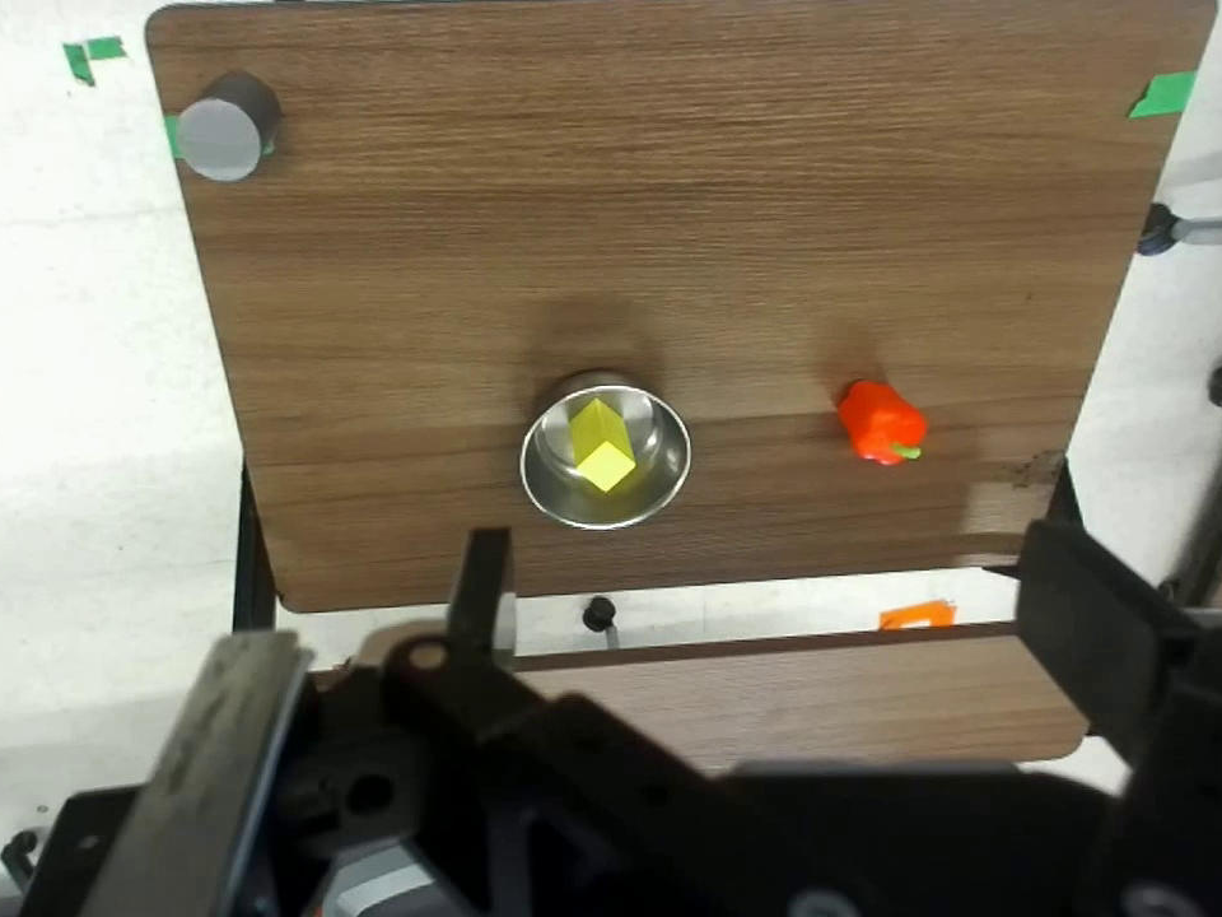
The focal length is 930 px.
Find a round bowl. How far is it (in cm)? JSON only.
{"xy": [605, 516], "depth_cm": 71.0}
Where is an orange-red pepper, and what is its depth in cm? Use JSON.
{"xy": [880, 420], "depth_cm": 64.8}
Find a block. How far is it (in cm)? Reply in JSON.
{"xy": [605, 447], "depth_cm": 64.9}
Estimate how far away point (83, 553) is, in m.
1.613
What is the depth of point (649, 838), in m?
0.079
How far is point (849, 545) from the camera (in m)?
0.782
